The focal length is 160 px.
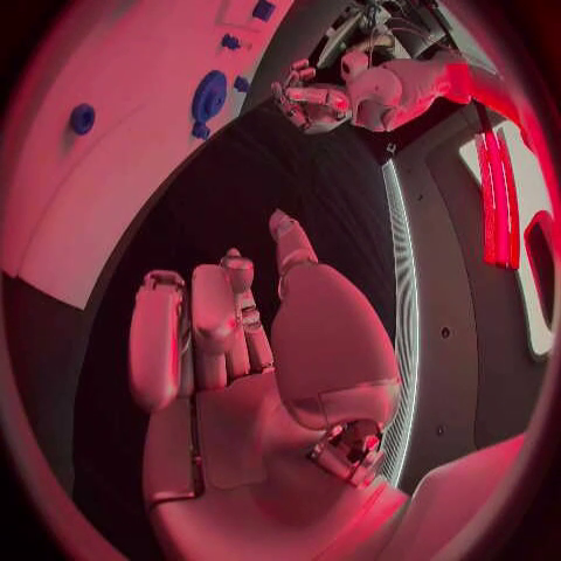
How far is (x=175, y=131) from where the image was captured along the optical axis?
0.135 meters

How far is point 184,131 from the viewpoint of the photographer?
5.91 inches

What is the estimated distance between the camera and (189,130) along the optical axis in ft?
0.523

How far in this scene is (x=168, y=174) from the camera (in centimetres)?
17.7

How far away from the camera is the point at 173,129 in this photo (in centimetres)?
12.8

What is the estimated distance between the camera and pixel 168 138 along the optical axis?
0.131 meters

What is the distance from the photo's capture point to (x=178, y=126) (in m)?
0.133
